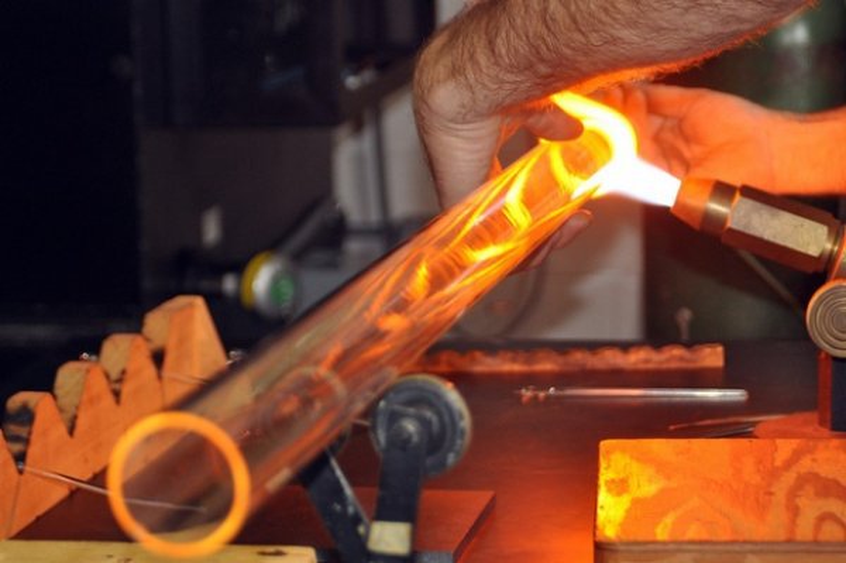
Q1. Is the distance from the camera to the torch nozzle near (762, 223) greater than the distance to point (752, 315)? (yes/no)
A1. No.

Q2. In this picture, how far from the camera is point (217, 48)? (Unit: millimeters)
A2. 2532

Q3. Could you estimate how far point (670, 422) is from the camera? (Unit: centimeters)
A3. 184

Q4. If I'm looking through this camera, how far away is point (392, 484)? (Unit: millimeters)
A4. 1429

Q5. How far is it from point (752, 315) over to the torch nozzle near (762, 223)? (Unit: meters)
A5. 0.82

